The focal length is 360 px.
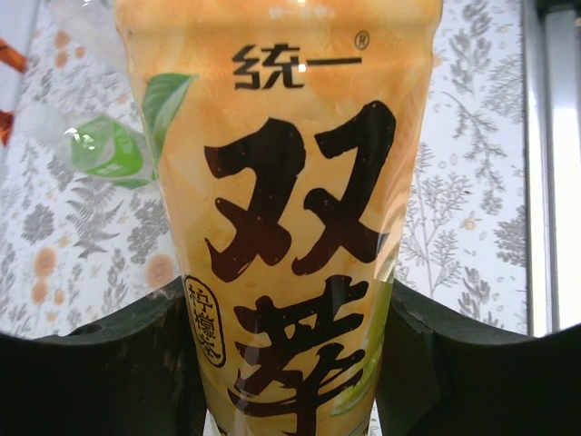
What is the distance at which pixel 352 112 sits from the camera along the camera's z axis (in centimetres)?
5.2

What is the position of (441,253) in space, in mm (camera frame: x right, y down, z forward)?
(143, 32, 328)

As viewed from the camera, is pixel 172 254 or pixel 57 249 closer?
pixel 172 254

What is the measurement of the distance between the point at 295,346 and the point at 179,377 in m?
0.037

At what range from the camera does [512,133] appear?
0.326 meters

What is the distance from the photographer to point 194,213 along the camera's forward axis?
0.064 metres

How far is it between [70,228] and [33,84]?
0.879ft

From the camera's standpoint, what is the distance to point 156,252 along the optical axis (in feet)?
1.415

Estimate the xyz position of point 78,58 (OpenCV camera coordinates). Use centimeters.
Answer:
(-32.2, -24.7, 54.2)

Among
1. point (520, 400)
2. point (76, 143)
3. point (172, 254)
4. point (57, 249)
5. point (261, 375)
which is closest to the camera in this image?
point (520, 400)

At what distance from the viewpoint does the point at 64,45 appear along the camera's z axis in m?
0.559

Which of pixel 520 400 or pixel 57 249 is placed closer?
pixel 520 400

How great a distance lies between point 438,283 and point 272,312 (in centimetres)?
29.7

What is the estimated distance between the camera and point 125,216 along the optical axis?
45.7cm

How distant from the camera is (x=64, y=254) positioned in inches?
18.89

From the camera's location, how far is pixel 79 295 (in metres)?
0.459

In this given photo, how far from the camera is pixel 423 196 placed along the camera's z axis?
34.2cm

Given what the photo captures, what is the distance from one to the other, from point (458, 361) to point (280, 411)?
0.040m

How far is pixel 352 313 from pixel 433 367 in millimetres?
20

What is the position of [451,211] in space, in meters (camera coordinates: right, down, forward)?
(0.154, -0.007, 0.332)

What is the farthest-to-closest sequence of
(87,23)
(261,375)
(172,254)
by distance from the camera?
1. (87,23)
2. (172,254)
3. (261,375)

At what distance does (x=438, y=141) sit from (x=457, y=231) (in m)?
0.090

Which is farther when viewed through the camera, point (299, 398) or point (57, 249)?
point (57, 249)
